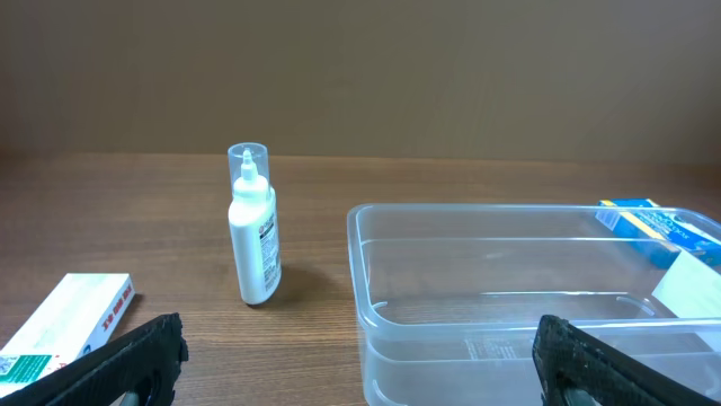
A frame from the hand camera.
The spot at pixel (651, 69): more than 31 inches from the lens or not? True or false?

false

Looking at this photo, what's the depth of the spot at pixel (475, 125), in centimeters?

approximately 61.7 centimeters

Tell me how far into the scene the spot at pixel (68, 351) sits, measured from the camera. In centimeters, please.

approximately 25.0 centimeters

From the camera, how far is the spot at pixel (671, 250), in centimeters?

approximately 32.0 centimeters

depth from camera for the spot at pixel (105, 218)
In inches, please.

approximately 17.2 inches

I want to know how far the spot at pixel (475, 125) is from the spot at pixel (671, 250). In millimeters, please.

approximately 353 millimeters

